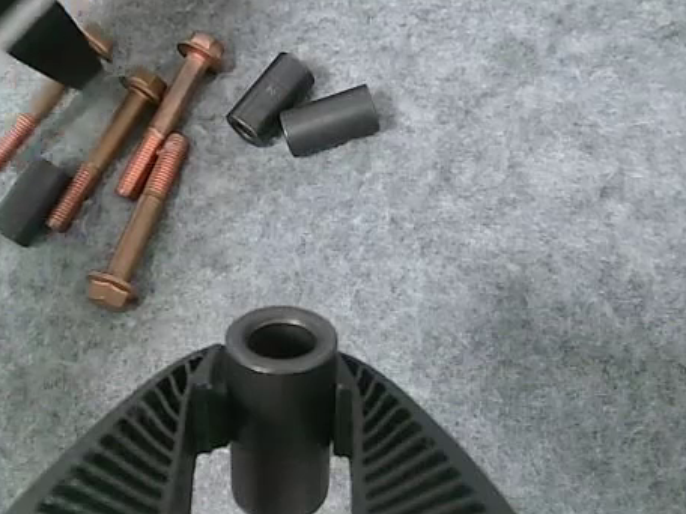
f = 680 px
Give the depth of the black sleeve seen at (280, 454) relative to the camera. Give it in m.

0.121 m.

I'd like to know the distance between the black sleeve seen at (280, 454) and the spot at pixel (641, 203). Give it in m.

0.159 m.

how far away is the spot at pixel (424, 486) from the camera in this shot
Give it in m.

0.095 m.

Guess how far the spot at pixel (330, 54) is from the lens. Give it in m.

0.275 m.

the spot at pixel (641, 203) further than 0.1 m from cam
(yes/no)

Yes.

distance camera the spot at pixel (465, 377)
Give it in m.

0.216 m.

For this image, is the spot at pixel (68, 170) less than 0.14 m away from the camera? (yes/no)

No.

